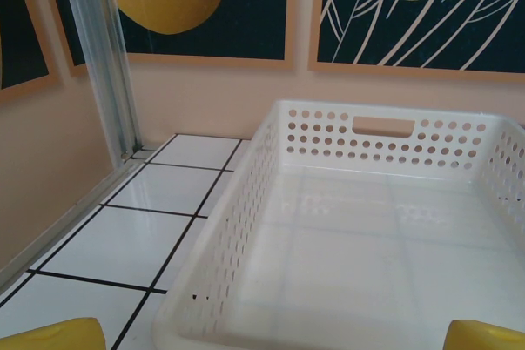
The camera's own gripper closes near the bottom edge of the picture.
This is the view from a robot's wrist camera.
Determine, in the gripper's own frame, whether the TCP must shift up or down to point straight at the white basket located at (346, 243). Down.
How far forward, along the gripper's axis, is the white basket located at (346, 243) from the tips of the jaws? 19.4 centimetres.
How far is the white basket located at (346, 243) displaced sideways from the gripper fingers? Right 6.7 centimetres.
